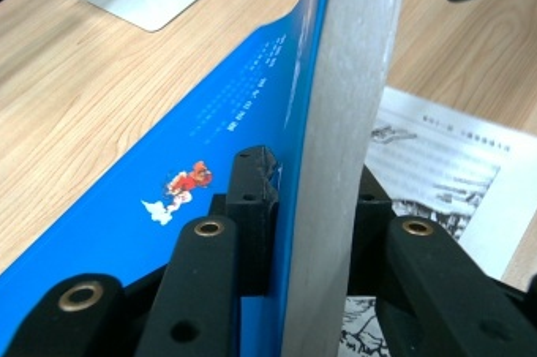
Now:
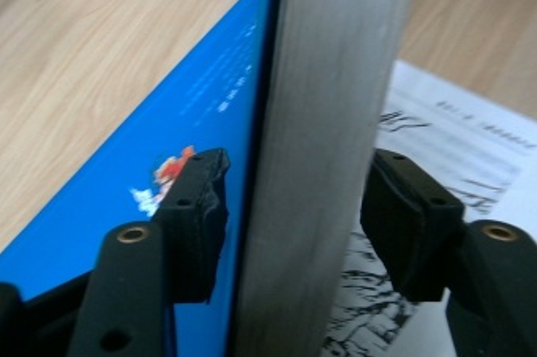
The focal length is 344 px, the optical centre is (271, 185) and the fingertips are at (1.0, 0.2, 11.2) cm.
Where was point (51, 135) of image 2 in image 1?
[72, 165]
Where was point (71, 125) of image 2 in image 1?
[94, 157]
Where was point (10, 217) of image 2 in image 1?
[20, 242]
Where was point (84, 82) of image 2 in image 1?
[112, 118]
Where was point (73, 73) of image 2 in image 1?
[102, 108]
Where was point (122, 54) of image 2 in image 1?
[152, 95]
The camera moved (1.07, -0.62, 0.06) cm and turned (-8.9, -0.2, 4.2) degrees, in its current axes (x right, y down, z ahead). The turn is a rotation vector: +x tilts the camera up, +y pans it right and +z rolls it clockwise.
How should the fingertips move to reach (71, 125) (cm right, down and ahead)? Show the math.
Match in image 1: (94, 157)
Lens distortion: small
Without the rotation = (94, 157) rotated by (8.9, 0.2, -4.2) degrees = (88, 116)
Disparity in x = 88 − 71 = 17 px
Pixels from centre = 88 − 271 = -183 px
Depth = (focal length × move right − pixels from centre × move ahead) / disparity = (344 × 1.07 − (-183) × 0.06) / 17 = (368.08 − (-10.98)) / 17 = 379.06 / 17 = 22.3 cm
Right of the camera = (x − centre x) × depth / focal length = (71 − 271) × 22.3 / 344 = -13.0 cm
Down from the camera = (y − centre y) × depth / focal length = (125 − 185) × 22.3 / 344 = -3.9 cm
Offset = (right, down, depth) − fingertips = (-13.0, -3.9, 22.3) − (1.0, 0.2, 11.2) = (-14.0, -4.1, 11.1) cm
Between the fingers? no
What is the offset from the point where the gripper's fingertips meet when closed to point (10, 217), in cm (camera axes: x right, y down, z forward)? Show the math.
Match in image 1: (20, 242)
Lens distortion: small
Without the rotation = (20, 242) rotated by (8.9, 0.2, -4.2) degrees = (29, 206)
Disparity in x = 29 − 10 = 19 px
Pixels from centre = 29 − 271 = -242 px
Depth = (focal length × move right − pixels from centre × move ahead) / disparity = (344 × 1.07 − (-242) × 0.06) / 19 = (368.08 − (-14.52)) / 19 = 382.6 / 19 = 20.1 cm
Right of the camera ≈ -15.5 cm
Down from the camera ≈ 1.9 cm
Offset = (right, down, depth) − fingertips = (-15.5, 1.9, 20.1) − (1.0, 0.2, 11.2) = (-16.5, 1.7, 8.9) cm
Between the fingers? no
